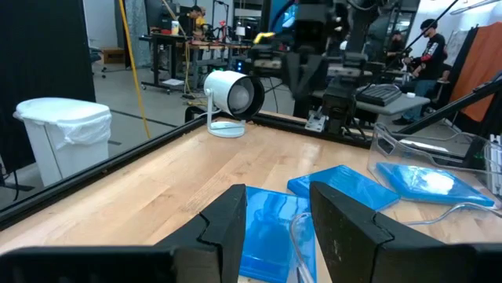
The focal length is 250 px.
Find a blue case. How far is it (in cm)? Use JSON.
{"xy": [340, 177], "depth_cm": 52.3}
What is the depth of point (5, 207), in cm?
33.5
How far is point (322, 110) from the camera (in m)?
0.756
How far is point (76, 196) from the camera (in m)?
0.395
